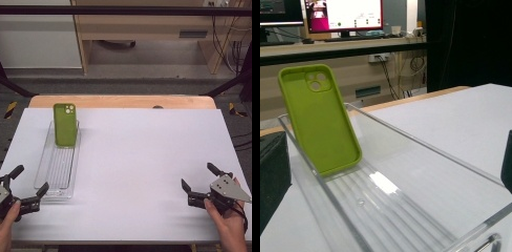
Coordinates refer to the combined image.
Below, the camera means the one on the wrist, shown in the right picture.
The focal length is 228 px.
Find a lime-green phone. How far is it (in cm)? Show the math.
Pixel: (320, 120)
Endpoints: (300, 66), (338, 171)
Span in pixels = √((338 - 300)² + (171 - 66)²) = 112 px
Physical span ≈ 15.4 cm
Distance = focal length × physical span / span in pixels = 228 × 15.4 / 112 = 31.4 cm
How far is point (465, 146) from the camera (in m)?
0.347
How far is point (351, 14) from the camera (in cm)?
177.5
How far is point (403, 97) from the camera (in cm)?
185.7
